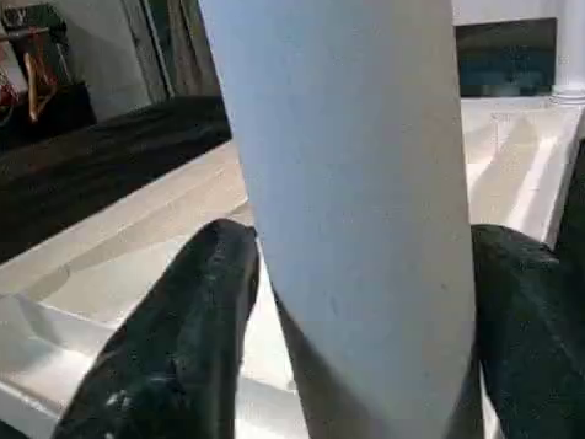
In three-dimensional space, how far apart are point (364, 438) and point (343, 337)? Answer in centimetres. Just the number. 1.8
From this vantage point, how far off is the tube at pixel (348, 178)? Answer in centimetres. Just the number. (Use 'skip' if it's out of view.) 5.8
